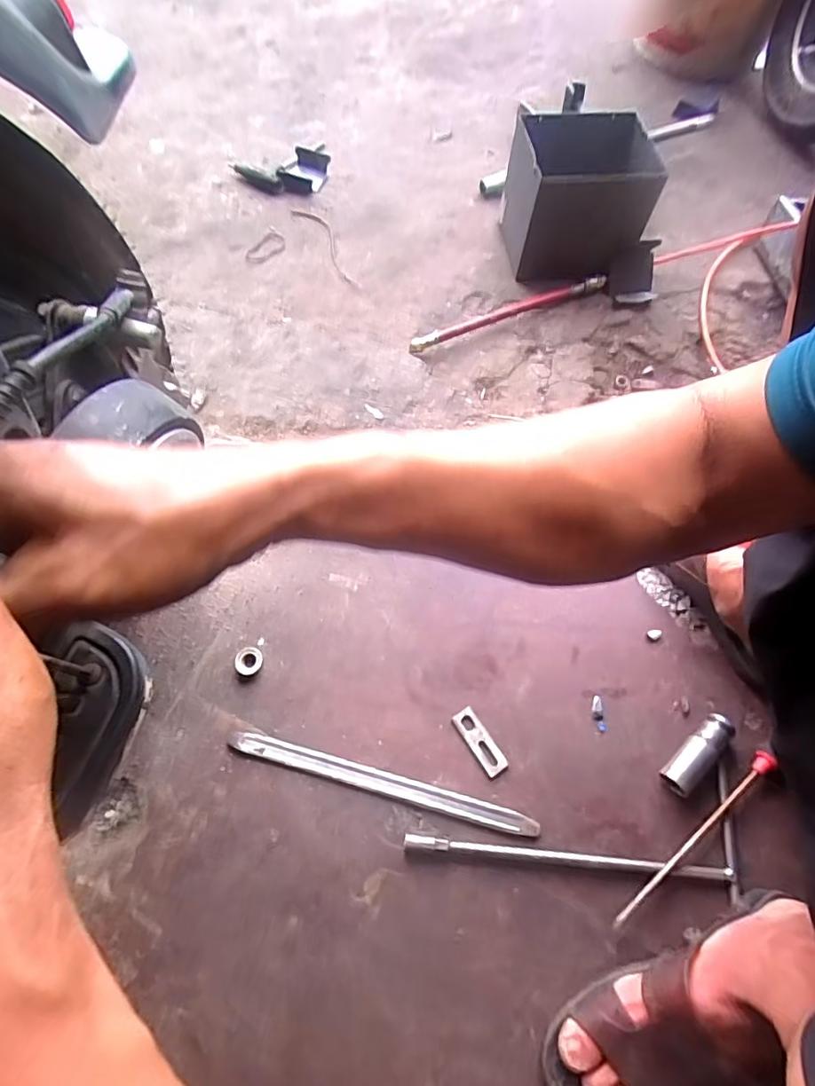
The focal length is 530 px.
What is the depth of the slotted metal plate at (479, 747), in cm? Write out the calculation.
Endpoints: (458, 712), (501, 774)
True size ≈ 7.1 cm
Size in pixels = √((501 − 458)² + (774 − 712)²) = 75 px
Depth = focal length × true size ÷ size in pixels = 530 × 7.1 ÷ 75 = 50.2 cm
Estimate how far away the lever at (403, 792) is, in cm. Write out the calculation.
Endpoints: (231, 738), (541, 833)
True size ≈ 29.6 cm
Size in pixels = √((541 − 231)² + (833 − 738)²) = 324 px
Depth = focal length × true size ÷ size in pixels = 530 × 29.6 ÷ 324 = 48.4 cm
